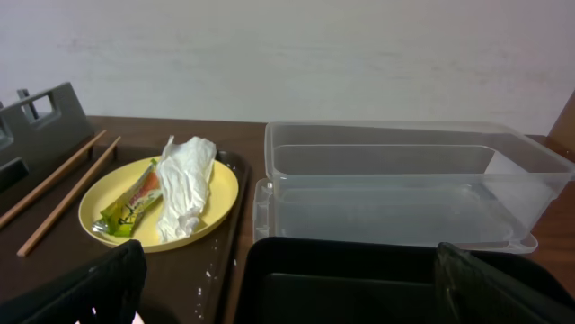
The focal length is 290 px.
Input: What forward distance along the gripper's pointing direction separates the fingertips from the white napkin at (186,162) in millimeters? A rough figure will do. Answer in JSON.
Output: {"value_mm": 294}
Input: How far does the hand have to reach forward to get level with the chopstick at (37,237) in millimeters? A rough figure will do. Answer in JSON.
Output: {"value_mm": 175}
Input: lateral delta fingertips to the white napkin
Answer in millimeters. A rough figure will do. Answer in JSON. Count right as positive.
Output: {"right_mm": -139}
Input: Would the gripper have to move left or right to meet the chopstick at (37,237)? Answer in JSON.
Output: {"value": "left"}
